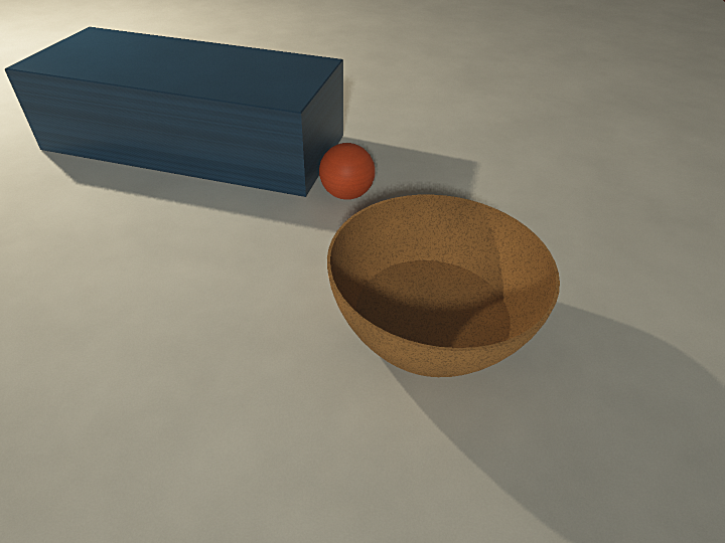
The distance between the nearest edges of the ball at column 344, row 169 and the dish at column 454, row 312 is 5.8 cm.
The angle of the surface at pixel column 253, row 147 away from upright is 0°.
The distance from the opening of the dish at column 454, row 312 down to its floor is 3.8 cm.
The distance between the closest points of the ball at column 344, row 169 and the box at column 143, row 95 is 0.8 cm.
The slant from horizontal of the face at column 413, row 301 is 0°.
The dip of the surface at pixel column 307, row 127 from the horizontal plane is 90°.
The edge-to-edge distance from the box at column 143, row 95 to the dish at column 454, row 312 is 8.5 cm.
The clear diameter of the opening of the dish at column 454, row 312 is 11.2 cm.
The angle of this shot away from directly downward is 47°.
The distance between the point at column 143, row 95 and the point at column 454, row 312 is 25.7 cm.
